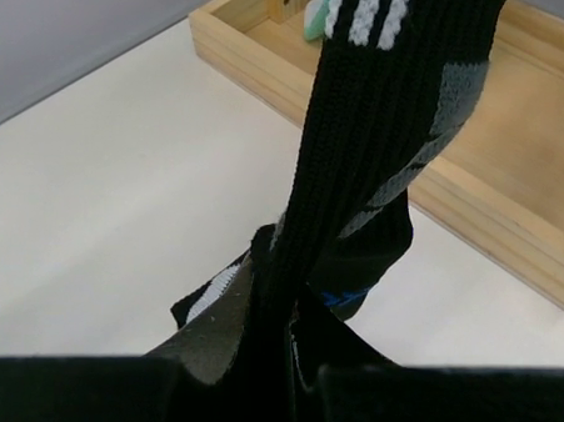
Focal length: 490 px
### At what distance from the camera does the black sock seen at (385, 146) appear?
a) 81 millimetres b) 48 millimetres
a

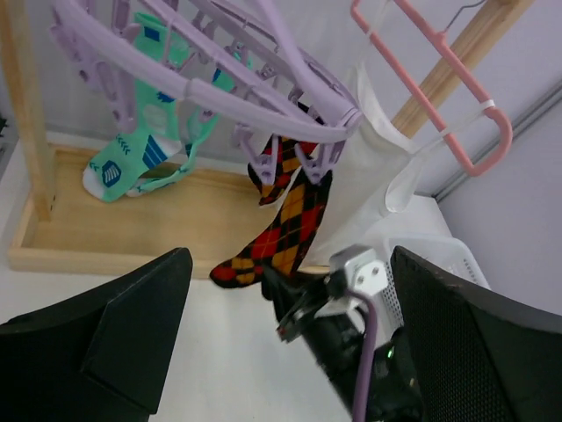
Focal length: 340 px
### At what distance from the camera does the spot at pixel (376, 146) appear?
a) 351 millimetres b) 516 millimetres
b

